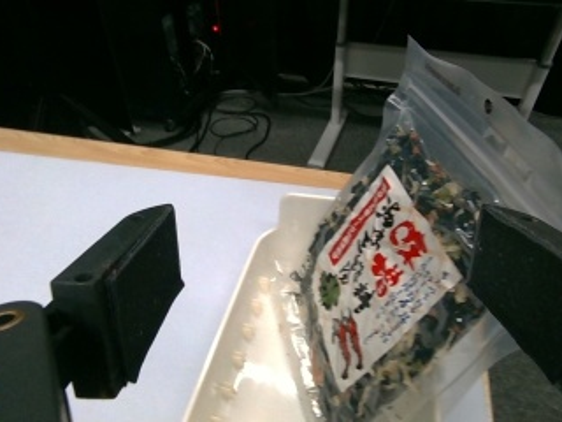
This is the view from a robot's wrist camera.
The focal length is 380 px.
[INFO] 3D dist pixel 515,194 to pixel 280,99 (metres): 1.868
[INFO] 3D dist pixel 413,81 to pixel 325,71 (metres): 1.828
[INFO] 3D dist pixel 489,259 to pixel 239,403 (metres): 0.254
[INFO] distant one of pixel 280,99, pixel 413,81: pixel 280,99
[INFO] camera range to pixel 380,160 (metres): 0.259
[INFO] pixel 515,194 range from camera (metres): 0.165
